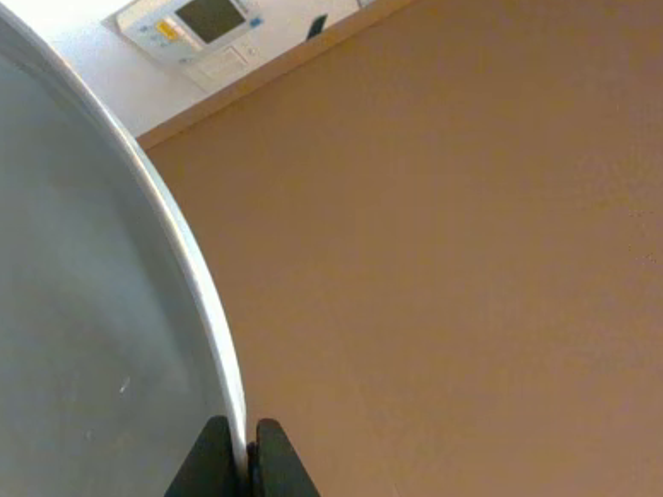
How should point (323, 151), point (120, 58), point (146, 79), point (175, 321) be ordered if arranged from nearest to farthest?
point (175, 321) < point (120, 58) < point (146, 79) < point (323, 151)

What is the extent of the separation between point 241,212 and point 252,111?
0.143 metres

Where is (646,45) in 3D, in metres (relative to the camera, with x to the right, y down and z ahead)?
(0.350, -0.230, 0.684)

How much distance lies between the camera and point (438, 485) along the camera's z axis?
2.170 feet

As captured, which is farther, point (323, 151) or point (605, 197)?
point (323, 151)

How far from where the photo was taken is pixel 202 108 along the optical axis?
2.522ft

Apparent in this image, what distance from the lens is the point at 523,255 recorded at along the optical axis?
26.69 inches

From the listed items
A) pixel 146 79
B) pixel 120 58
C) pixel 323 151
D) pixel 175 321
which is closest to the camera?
pixel 175 321

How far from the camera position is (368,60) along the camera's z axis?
74.1cm

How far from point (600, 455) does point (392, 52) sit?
1.724ft

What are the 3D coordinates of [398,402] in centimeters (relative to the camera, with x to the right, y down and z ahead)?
(7.7, 18.3, 68.2)

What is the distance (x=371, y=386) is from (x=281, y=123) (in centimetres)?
36.2

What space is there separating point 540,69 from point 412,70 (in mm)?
147

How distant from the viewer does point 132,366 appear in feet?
0.335

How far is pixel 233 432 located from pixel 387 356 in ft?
2.034

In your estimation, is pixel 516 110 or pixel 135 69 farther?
pixel 516 110

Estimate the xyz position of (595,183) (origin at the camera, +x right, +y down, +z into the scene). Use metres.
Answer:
(0.291, -0.073, 0.674)

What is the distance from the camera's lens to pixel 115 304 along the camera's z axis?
100mm

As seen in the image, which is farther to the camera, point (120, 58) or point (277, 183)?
point (277, 183)

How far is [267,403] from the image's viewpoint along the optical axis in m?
0.707

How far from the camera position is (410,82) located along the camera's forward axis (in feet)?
2.388

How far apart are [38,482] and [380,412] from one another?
0.600m

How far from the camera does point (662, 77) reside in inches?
26.63
